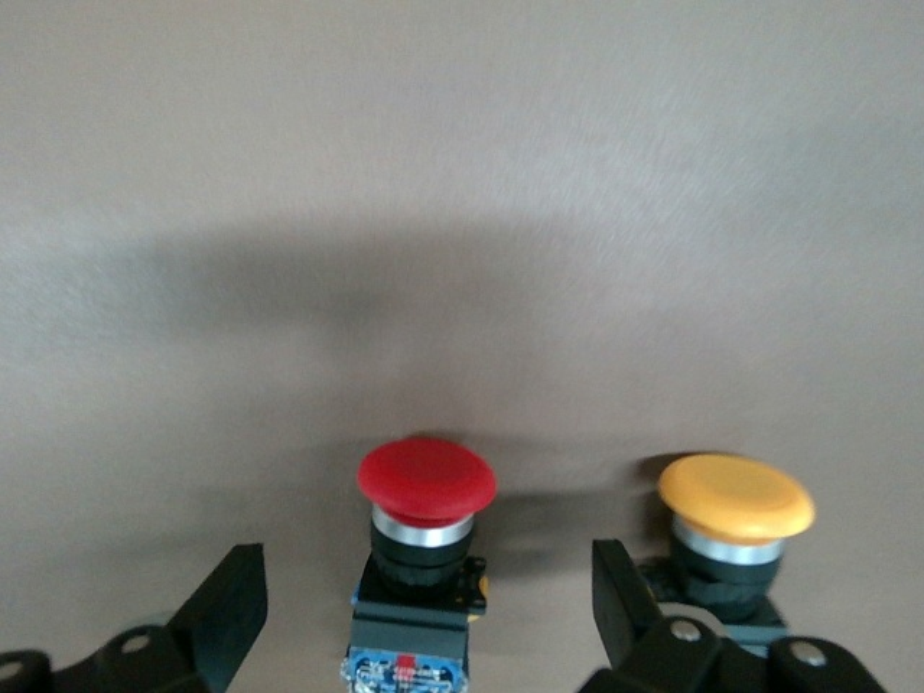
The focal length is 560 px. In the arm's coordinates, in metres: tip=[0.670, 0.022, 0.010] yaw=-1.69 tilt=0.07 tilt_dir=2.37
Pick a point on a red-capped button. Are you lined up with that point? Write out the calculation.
Red-capped button: pixel (426, 500)
Spot straight below the gripper: (428, 552)
Offset right in the image ≈ 0.001 m
Offset up in the image ≈ 0.020 m
Image right, in the arm's axes = (cos(yaw), sin(yaw)) = (cos(-1.69), sin(-1.69)) = (-0.119, -0.993)
Image up, in the arm's axes = (-sin(yaw), cos(yaw)) = (0.993, -0.119)
Move = offset right × image right + offset up × image up = 0.001 × (-0.119, -0.993) + 0.020 × (0.993, -0.119) = (0.020, -0.003) m
New position = tip + move = (0.670, 0.022) + (0.020, -0.003) = (0.690, 0.019) m
Distance to move = √(0.020² + (-0.003)²) = 0.02022 m
Lined up (within 0.02 m)? 0.02022 ≥ 0.02, so no
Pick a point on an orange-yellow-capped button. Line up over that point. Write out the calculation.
Orange-yellow-capped button: pixel (737, 506)
Spot straight below the gripper: (428, 552)
Offset right in the image ≈ 0.086 m
Offset up in the image ≈ 0.017 m
Image right, in the arm's axes = (cos(yaw), sin(yaw)) = (cos(-1.69), sin(-1.69)) = (-0.119, -0.993)
Image up, in the arm's axes = (-sin(yaw), cos(yaw)) = (0.993, -0.119)
Move = offset right × image right + offset up × image up = 0.086 × (-0.119, -0.993) + 0.017 × (0.993, -0.119) = (0.007, -0.087) m
New position = tip + move = (0.670, 0.022) + (0.007, -0.087) = (0.677, -0.065) m
Distance to move = √(0.007² + (-0.087)²) = 0.087 m
Lined up before the move (within 0.02 m)? 0.087 ≥ 0.02, so no
